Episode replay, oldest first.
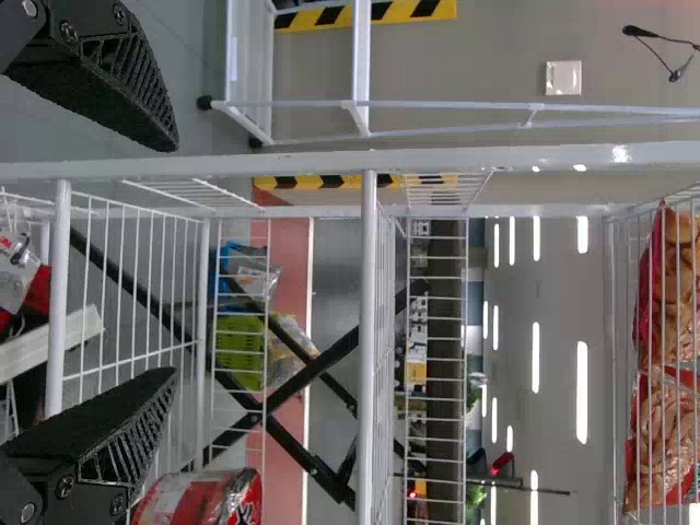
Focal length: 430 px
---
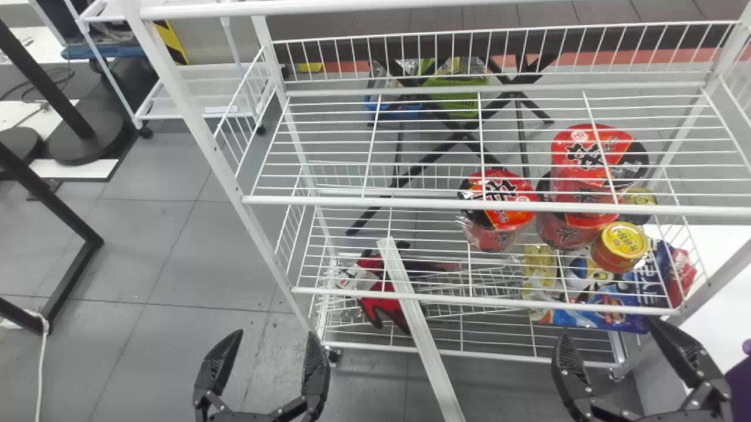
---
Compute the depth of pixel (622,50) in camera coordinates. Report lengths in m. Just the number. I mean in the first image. 1.50
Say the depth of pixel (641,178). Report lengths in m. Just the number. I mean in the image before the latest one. 1.46
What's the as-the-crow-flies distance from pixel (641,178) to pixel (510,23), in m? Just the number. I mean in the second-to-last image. 0.73
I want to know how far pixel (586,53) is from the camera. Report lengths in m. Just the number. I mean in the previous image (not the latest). 1.52
